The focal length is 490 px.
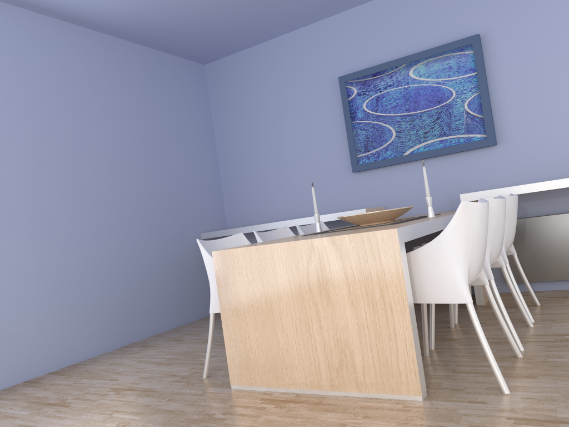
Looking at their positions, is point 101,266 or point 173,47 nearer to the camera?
point 101,266

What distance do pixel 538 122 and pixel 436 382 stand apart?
253 centimetres

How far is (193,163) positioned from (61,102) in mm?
1515

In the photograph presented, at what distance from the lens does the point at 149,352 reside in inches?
146

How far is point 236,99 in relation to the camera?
17.4 ft

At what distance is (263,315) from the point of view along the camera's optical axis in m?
2.42

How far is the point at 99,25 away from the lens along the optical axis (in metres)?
4.17

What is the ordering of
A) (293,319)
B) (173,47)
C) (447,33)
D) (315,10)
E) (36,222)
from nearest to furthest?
(293,319) < (36,222) < (447,33) < (315,10) < (173,47)

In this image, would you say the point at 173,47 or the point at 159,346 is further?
the point at 173,47

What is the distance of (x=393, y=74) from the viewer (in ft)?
14.2

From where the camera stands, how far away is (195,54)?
16.9 feet

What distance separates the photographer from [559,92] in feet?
12.3

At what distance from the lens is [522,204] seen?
154 inches

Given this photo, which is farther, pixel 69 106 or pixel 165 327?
pixel 165 327

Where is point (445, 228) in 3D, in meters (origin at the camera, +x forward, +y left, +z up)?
(2.10, -0.69, -0.07)

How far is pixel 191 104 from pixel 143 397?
337 centimetres

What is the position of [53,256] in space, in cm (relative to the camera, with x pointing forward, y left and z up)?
(365, 171, -32)

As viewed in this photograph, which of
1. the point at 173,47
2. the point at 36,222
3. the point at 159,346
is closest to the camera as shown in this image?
the point at 36,222

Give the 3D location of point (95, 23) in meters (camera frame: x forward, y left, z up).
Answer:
(4.13, 1.59, 1.59)

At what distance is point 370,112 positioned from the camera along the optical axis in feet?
14.6

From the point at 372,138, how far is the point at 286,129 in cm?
96

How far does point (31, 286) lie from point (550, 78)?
13.5 feet

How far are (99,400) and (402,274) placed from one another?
1789mm
